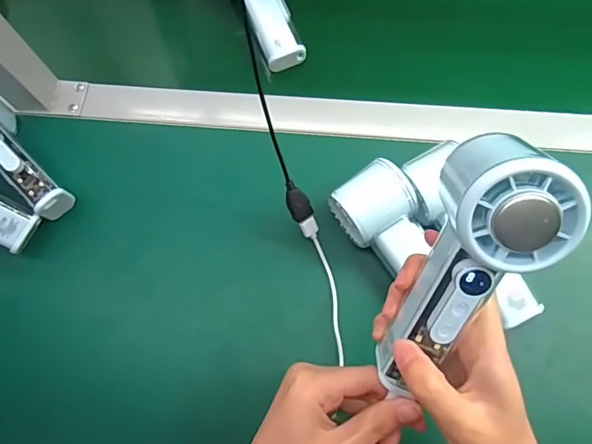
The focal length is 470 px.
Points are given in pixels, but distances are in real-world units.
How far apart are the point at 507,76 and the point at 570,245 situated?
1.477 feet

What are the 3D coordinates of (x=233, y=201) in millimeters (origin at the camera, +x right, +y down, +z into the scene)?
(-59, -21, 443)

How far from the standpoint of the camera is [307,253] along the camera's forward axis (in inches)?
16.40

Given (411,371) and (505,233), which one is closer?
(505,233)

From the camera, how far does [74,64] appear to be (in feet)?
3.519

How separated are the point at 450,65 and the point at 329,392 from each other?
19.40 inches

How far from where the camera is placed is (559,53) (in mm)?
567

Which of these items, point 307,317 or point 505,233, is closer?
point 505,233

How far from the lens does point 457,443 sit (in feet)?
0.829

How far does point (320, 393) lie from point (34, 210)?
291 mm

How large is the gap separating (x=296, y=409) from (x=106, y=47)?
108.3 cm

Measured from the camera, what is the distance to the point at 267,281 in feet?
1.372

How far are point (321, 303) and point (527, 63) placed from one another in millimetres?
424

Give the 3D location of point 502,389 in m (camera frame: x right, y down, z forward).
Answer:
(0.106, 0.085, 0.254)

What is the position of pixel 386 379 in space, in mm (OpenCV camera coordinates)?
(52, 90, 284)

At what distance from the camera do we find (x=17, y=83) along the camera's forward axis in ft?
1.411

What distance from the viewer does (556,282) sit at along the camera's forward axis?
42.3 cm

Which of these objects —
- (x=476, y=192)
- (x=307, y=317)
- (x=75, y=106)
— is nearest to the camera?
(x=476, y=192)

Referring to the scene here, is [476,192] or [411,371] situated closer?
[476,192]

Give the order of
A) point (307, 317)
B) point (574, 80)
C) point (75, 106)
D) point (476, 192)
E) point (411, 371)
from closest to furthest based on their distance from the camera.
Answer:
point (476, 192) → point (411, 371) → point (307, 317) → point (75, 106) → point (574, 80)

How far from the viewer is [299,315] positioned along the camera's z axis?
15.95 inches

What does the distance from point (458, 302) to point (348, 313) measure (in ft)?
0.547

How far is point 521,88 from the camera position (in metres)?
0.592
